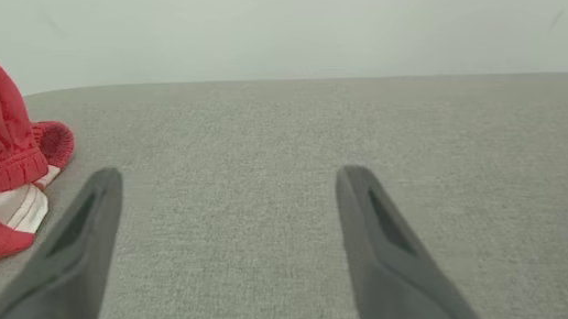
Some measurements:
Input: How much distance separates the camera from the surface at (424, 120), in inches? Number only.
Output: 15.4
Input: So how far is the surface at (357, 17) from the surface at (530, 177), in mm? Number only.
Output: 359
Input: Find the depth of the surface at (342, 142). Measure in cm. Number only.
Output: 36.6
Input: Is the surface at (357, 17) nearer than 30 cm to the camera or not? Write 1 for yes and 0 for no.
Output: 0
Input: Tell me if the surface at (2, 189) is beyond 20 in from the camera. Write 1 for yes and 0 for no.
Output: 0
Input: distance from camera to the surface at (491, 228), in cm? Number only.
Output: 28.6
